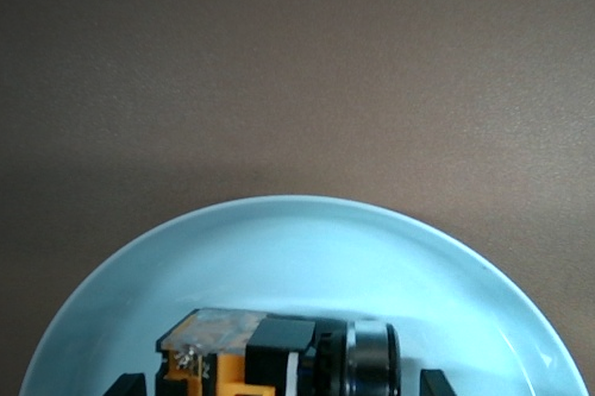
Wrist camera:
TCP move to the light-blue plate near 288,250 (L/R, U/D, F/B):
0 cm to the right, 5 cm up, 1 cm back
